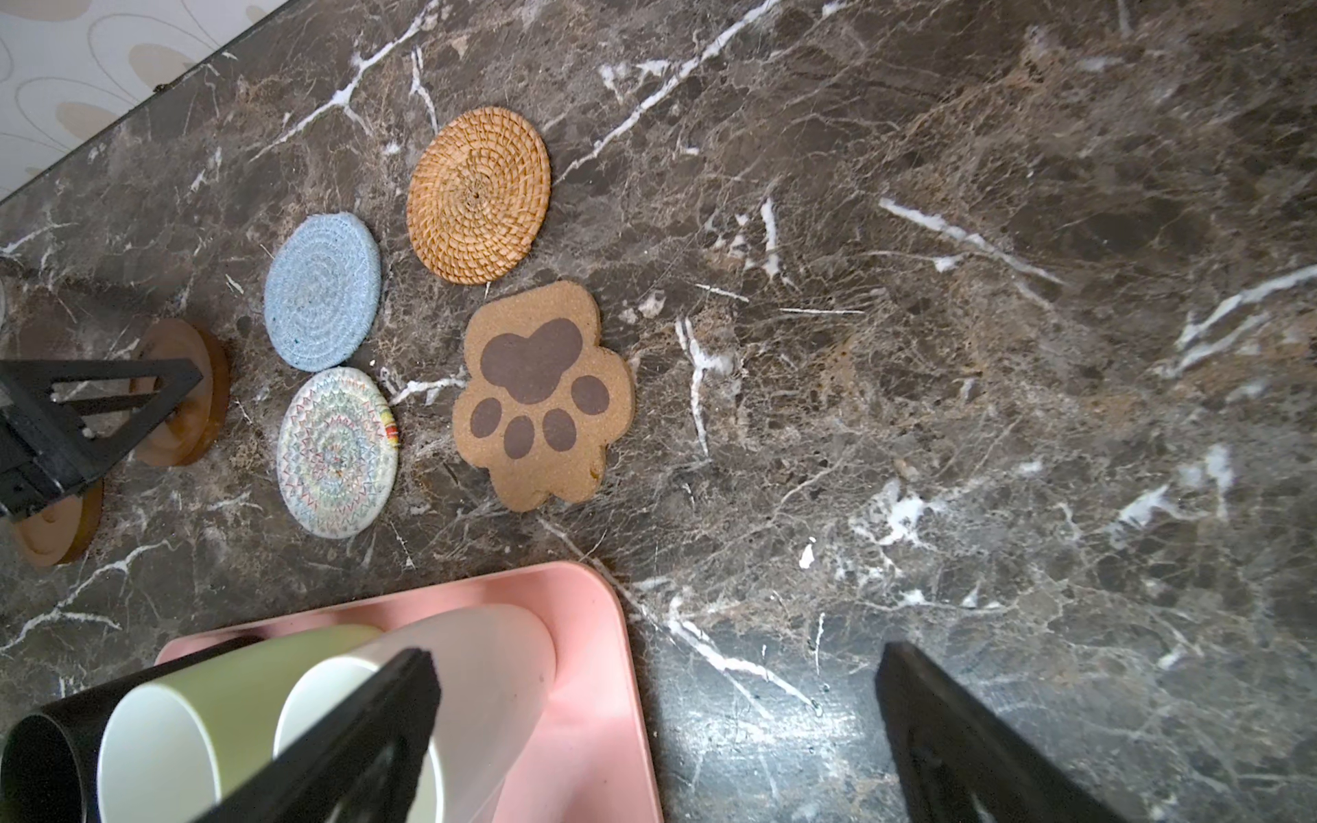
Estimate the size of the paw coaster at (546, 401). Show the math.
Actual size ≈ 12.1 cm
Opposite edges: (508, 298), (572, 502)
Apparent size = √((572 − 508)² + (502 − 298)²) = 214 px
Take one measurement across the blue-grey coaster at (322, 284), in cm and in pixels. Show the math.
Actual size ≈ 10.5 cm
Opposite edges: (322, 215), (322, 370)
Apparent size = 370 − 215 = 155 px
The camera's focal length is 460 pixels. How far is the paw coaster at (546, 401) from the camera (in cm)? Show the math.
Distance = focal length × actual size / apparent size = 460 × 12.1 / 214 = 26.0 cm
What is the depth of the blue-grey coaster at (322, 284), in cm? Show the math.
Distance = focal length × actual size / apparent size = 460 × 10.5 / 155 = 31.2 cm
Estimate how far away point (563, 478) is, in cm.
26.2
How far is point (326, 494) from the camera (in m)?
0.312
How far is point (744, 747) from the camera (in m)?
0.230
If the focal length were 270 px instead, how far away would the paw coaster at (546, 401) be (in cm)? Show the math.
Distance = focal length × actual size / apparent size = 270 × 12.1 / 214 = 15.3 cm
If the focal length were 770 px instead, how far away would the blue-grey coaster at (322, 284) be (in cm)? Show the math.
Distance = focal length × actual size / apparent size = 770 × 10.5 / 155 = 52.2 cm
